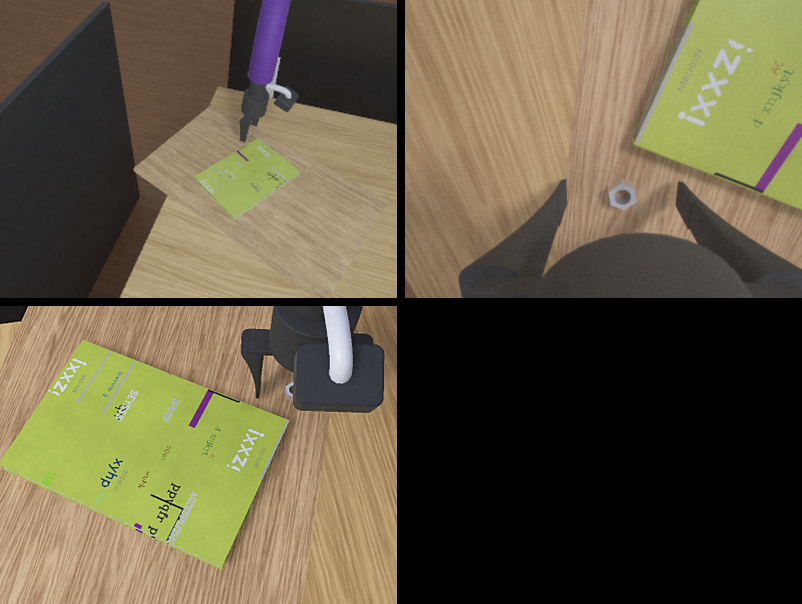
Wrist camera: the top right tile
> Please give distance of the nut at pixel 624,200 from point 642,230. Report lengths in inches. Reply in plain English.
Estimated: 1.2 inches.
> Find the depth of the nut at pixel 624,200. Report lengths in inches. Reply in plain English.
About 6.2 inches.
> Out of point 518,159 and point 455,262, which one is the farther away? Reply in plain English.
Looks like point 455,262.
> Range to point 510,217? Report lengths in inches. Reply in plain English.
Approximately 6.7 inches.
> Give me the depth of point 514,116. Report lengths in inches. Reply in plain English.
Somewhere near 5.8 inches.
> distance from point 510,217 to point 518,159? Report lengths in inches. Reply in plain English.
That's roughly 1.7 inches.
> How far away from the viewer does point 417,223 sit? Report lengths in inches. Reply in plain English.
I'd estimate 6.8 inches.
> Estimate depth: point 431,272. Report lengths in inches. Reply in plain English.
Estimated at 7.4 inches.
